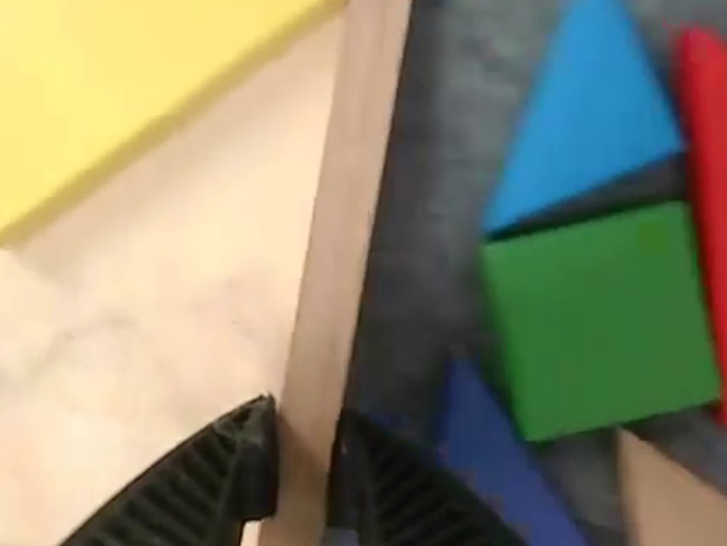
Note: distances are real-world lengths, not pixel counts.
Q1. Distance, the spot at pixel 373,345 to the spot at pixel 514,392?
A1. roughly 2.6 cm

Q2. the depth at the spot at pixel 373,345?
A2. roughly 14.0 cm

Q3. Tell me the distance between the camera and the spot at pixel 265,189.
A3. roughly 13.1 cm

